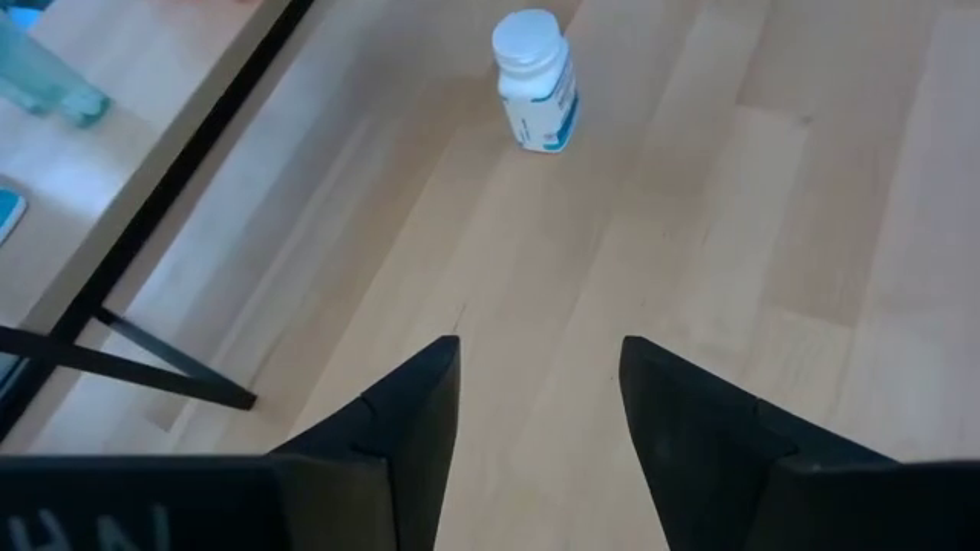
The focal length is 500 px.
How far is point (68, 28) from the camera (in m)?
0.313
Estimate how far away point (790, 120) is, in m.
0.309
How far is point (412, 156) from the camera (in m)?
0.389
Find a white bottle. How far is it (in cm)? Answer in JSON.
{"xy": [536, 84], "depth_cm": 29.7}
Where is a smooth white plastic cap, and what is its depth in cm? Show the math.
Position in the image: (525, 32)
Endpoints: (493, 46), (559, 33)
Size in the image = sqrt((559 - 493)^2 + (46 - 33)^2) = 67 px
Physical size ≈ 3.9 cm
Distance from the camera = focal length * physical size / size in the image = 500 * 3.9 / 67 = 29.1 cm
